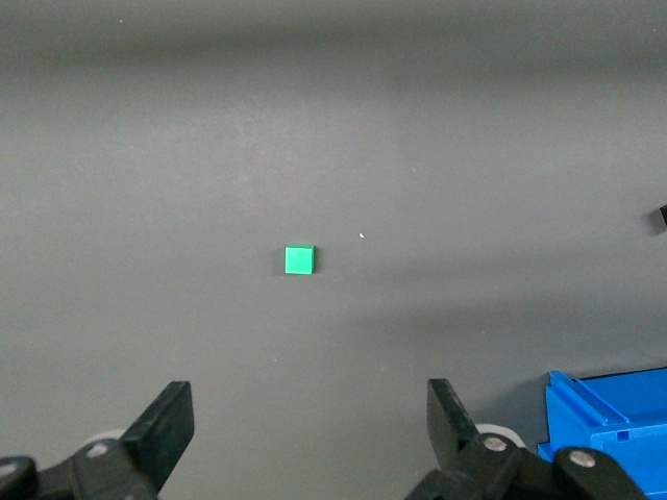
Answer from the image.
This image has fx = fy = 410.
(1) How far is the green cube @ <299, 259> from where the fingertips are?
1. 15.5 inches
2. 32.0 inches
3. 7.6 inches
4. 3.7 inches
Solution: 1
